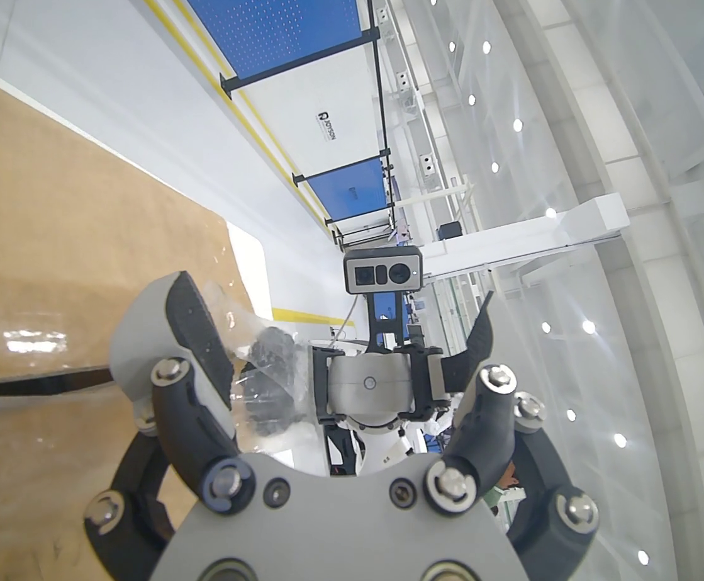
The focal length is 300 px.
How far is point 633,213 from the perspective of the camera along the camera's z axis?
3896 millimetres

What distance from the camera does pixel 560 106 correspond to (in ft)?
14.48

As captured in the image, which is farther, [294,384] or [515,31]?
[515,31]

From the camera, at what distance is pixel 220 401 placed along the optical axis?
0.280ft

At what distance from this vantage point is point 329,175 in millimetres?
3449

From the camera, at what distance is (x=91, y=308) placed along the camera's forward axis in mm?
124

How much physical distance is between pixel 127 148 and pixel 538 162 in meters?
5.73

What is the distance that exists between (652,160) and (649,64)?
122.5 cm

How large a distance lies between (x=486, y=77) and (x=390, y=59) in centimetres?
189.8

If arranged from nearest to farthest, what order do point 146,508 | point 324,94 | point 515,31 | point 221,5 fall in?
1. point 146,508
2. point 221,5
3. point 324,94
4. point 515,31

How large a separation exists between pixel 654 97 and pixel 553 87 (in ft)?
4.58

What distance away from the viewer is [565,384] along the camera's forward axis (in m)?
5.50

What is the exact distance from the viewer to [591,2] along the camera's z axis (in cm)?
372.8

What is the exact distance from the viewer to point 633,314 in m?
4.32

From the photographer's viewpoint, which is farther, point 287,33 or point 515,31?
point 515,31

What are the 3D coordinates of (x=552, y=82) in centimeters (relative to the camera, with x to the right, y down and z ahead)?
(309.6, -321.1, 441.2)

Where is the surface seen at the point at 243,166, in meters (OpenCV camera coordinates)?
(-0.831, -0.950, 2.222)

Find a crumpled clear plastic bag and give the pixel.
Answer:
(258, 352)
